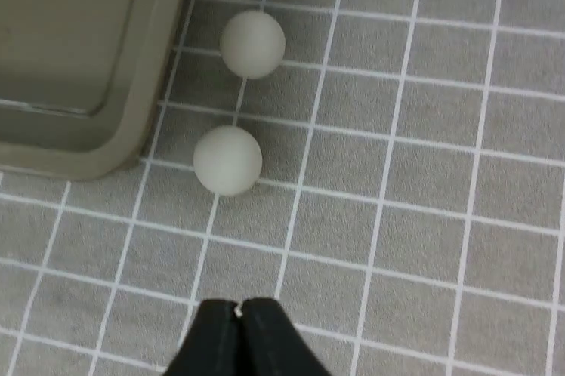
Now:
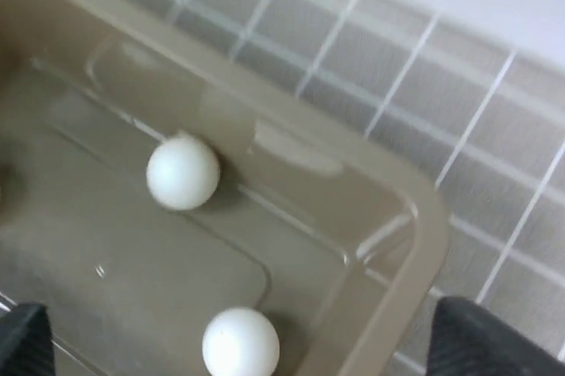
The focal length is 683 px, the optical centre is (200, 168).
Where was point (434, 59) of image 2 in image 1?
out of view
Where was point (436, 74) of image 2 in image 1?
out of view
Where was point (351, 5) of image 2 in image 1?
out of view
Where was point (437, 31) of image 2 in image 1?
out of view
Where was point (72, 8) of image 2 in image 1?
out of view
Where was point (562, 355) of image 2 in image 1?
on the gripper
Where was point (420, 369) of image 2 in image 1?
on the gripper
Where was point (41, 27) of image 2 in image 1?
out of view
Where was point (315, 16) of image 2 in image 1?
out of view
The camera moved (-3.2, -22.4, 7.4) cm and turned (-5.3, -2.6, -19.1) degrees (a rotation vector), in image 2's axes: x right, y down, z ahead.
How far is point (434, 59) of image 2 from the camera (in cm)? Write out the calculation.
Same point in image 1: out of view, so can't triangulate
Depth by eye ≈ 40.6 cm
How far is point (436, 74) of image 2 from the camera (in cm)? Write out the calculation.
Same point in image 1: out of view, so can't triangulate
Depth by eye ≈ 40.4 cm
